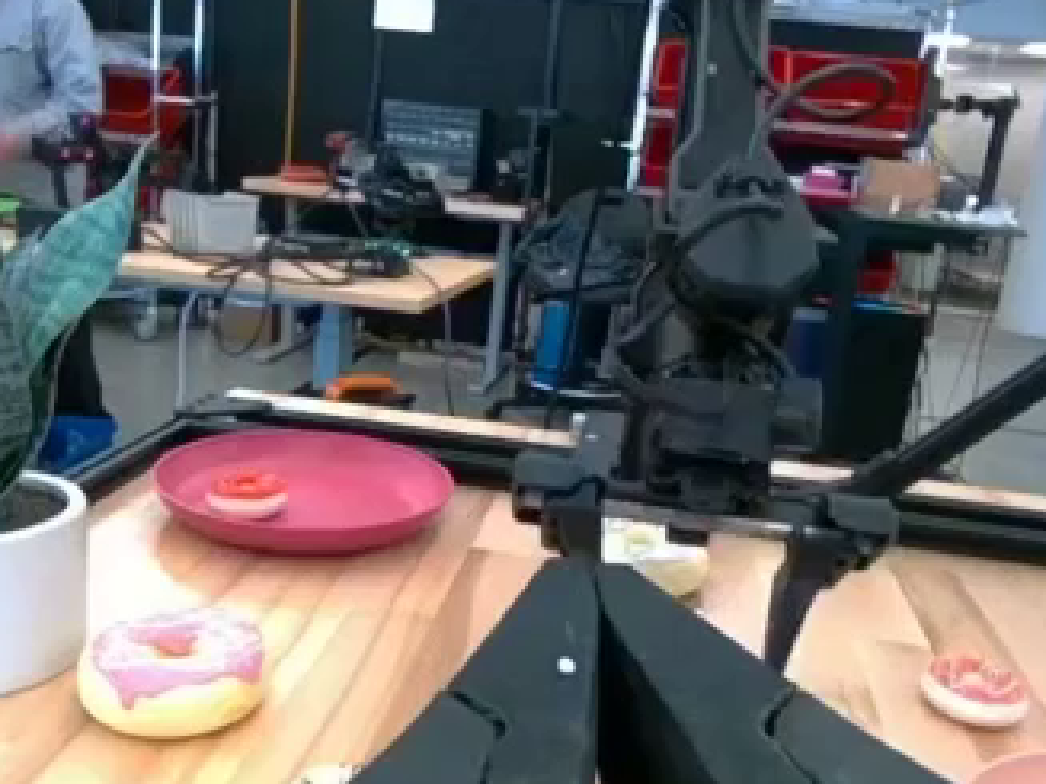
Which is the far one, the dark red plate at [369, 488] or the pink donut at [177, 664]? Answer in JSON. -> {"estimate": "dark red plate"}
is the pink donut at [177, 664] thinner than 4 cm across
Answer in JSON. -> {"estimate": false}
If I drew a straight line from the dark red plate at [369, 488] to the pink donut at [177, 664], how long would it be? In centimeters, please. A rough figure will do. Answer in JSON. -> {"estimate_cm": 30}
